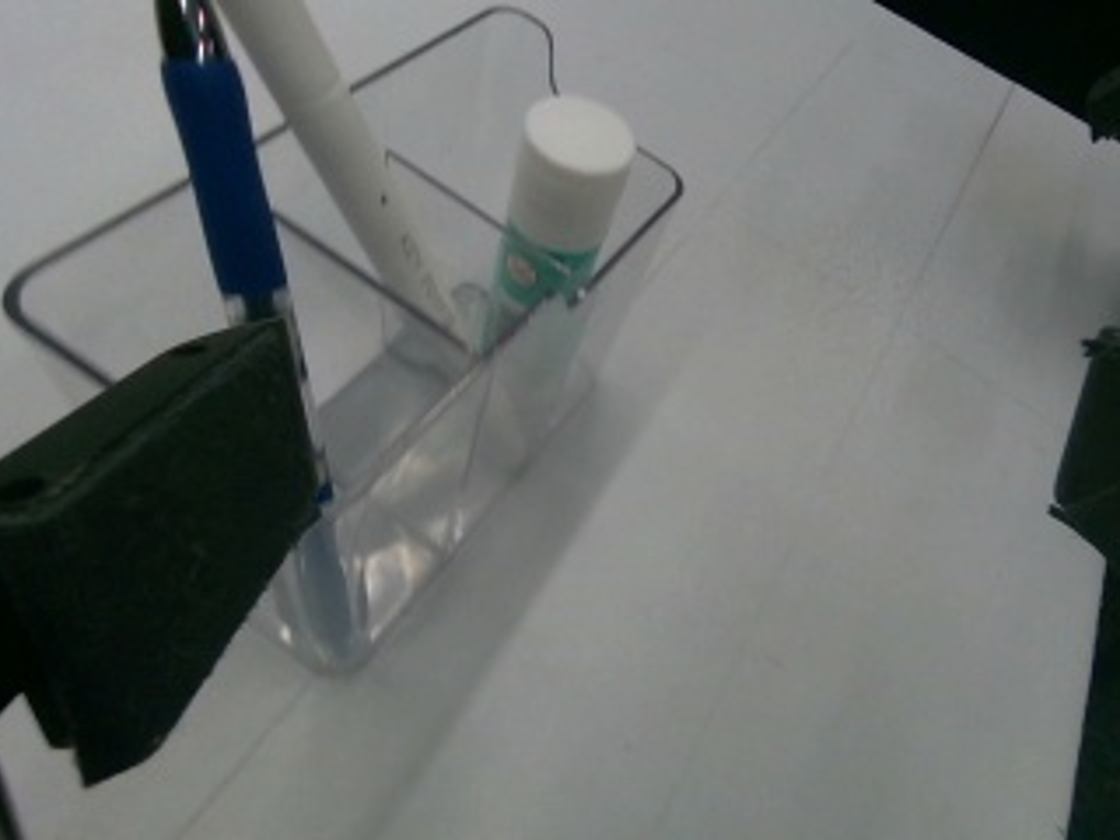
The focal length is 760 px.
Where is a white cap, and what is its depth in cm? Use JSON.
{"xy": [579, 148], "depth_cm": 16.8}
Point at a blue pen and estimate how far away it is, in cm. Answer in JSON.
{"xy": [204, 78], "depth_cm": 11.6}
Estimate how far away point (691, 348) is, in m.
0.278
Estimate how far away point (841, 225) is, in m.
0.341
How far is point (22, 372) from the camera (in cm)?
20.7
